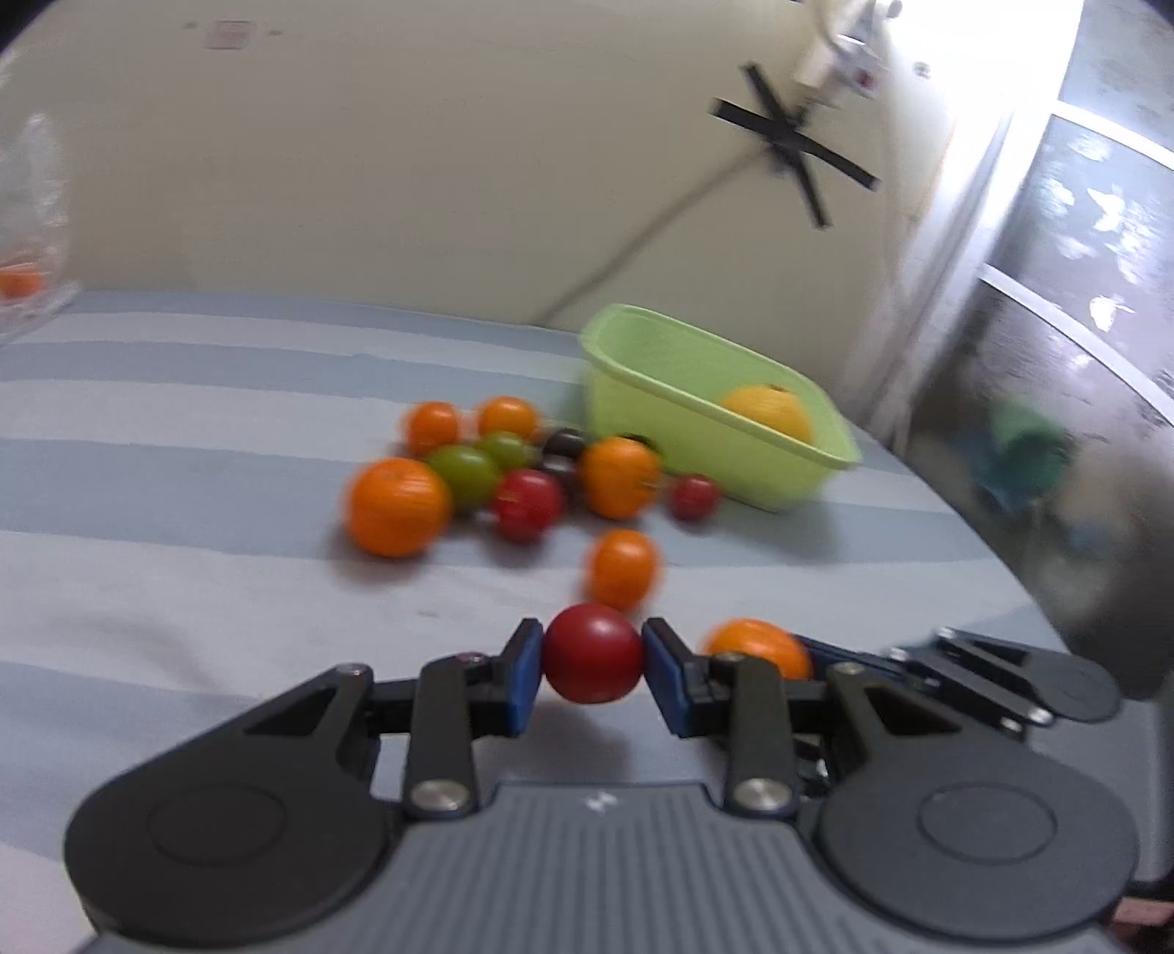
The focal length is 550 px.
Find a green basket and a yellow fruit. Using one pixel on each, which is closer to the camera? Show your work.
Green basket: pixel (666, 395), depth ≈ 27.6 cm
Yellow fruit: pixel (772, 405), depth ≈ 30.5 cm
Compare the depths: 27.6 < 30.5
Closer: green basket
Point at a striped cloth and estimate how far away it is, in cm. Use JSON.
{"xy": [181, 442], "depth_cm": 19.6}
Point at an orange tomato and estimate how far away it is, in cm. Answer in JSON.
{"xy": [397, 501], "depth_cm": 18.3}
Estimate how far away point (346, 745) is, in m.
0.071
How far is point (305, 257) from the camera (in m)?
0.365
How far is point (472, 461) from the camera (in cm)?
21.7
